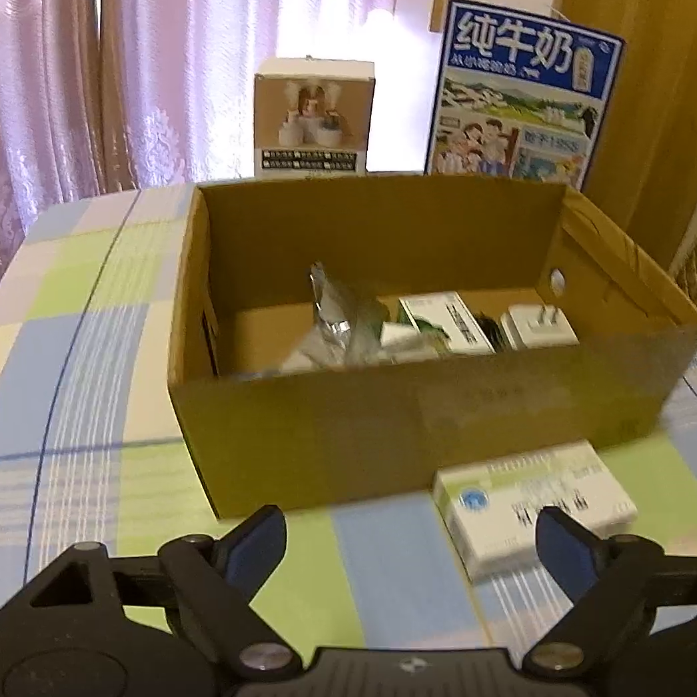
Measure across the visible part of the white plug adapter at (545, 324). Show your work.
Actual size ≈ 6.0 cm
Edge pixels: (503, 328), (569, 323)
Size in pixels = √((569 − 503)² + (328 − 323)²) = 66 px
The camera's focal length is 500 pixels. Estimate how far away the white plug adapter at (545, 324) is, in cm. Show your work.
Distance from the camera = focal length × actual size / size in pixels = 500 × 6.0 / 66 = 45.5 cm
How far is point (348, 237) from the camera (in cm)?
40.5
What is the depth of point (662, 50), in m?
0.635
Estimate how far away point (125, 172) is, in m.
1.154
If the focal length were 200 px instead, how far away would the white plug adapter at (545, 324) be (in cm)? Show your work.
Distance from the camera = focal length × actual size / size in pixels = 200 × 6.0 / 66 = 18.2 cm
